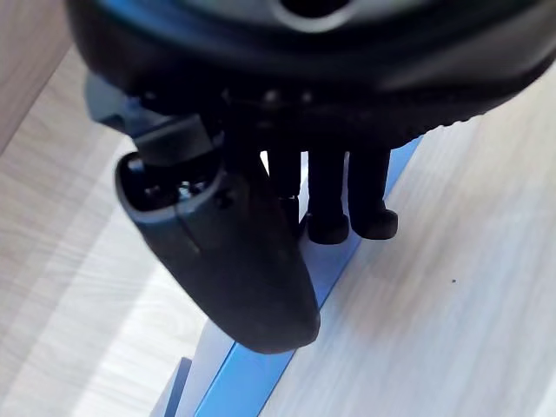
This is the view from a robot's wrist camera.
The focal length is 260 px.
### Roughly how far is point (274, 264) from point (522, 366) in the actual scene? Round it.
Roughly 9cm.

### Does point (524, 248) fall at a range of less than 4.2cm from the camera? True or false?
False.

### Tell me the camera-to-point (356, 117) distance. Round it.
Close to 6cm.

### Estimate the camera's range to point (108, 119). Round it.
Close to 5cm.

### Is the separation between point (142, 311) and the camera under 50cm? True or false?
True.

